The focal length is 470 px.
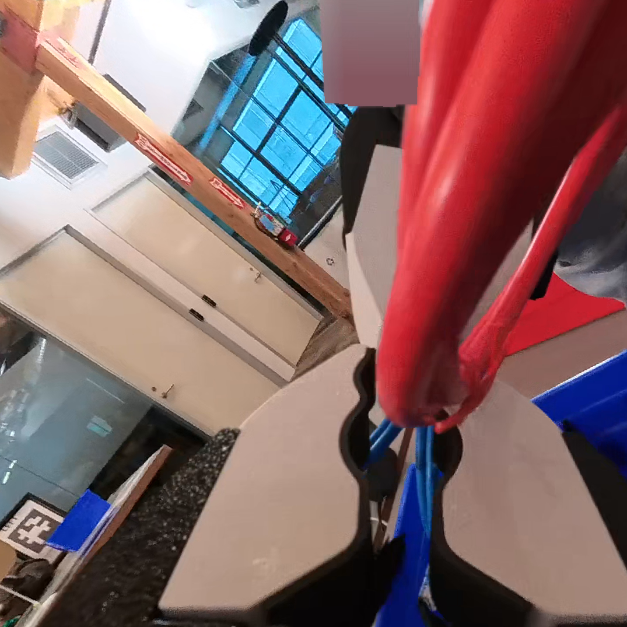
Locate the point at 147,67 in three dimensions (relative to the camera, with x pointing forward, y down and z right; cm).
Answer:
(509.5, -216.0, -140.4)

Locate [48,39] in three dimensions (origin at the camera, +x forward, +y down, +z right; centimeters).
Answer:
(384.0, -173.4, -165.8)

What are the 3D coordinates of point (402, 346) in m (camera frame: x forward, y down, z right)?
(0.066, 0.005, 0.014)

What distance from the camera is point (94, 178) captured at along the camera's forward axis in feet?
16.911

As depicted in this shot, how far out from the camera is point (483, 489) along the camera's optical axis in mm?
74

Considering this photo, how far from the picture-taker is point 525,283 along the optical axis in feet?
0.347

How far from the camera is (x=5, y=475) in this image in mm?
3461

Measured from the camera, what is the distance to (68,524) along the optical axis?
180.5 centimetres

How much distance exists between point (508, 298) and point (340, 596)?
7.5cm

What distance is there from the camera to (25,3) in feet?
11.853

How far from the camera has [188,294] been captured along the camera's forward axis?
5.031 m

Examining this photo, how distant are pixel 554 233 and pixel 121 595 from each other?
10.6 cm

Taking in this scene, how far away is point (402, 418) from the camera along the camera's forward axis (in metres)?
0.079

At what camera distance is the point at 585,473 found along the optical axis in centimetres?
7.4
